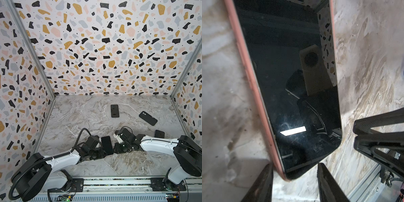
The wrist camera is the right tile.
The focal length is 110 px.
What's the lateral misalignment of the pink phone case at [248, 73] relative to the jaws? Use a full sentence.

For the fingers to line up with the pink phone case at [248, 73], the hand should shift 1.1 inches to the left.

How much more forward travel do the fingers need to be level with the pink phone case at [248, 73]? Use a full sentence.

Only counting the approach direction, the pink phone case at [248, 73] is forward of the fingertip plane by 0.5 inches.

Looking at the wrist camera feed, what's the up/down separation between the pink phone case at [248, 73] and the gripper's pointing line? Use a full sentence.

In the gripper's frame, the pink phone case at [248, 73]'s up/down displacement from the approach line is 2.9 inches up.

